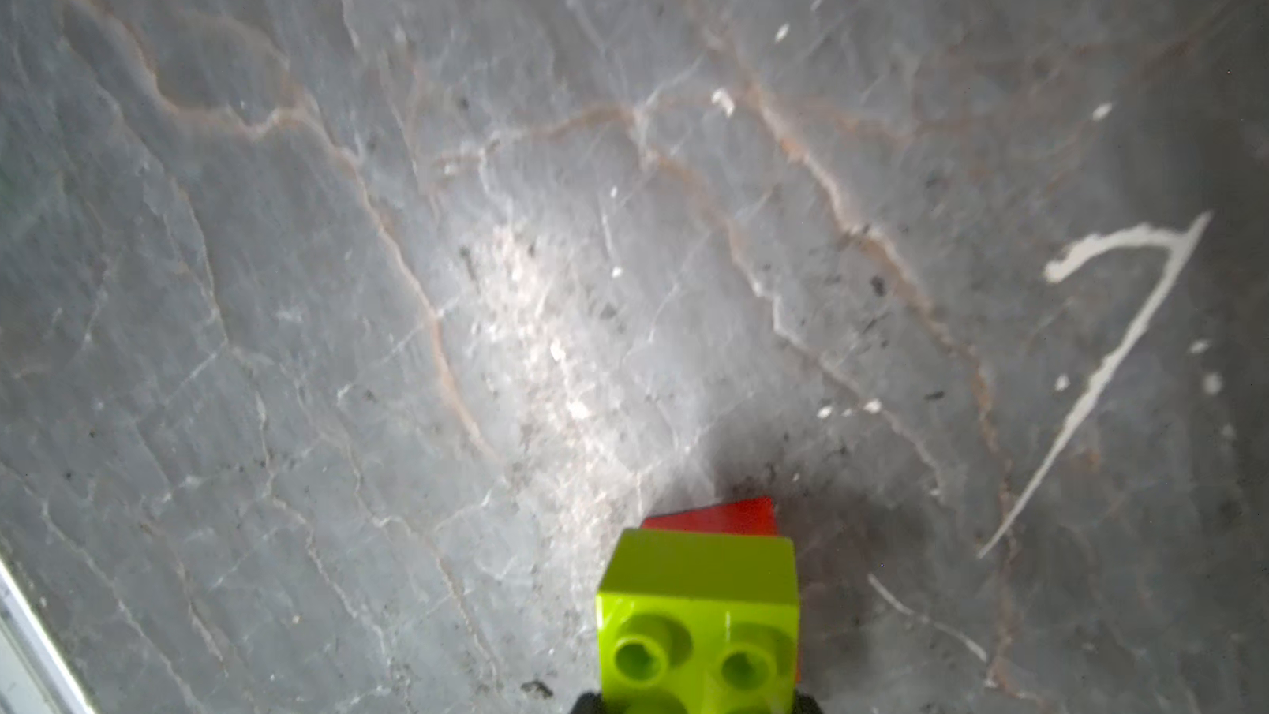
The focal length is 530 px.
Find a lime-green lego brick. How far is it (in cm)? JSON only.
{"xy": [698, 679], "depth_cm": 8.4}
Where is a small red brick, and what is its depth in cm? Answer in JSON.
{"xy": [731, 517], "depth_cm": 11.5}
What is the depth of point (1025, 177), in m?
0.091
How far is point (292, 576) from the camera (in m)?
0.151
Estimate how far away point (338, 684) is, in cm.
16.0
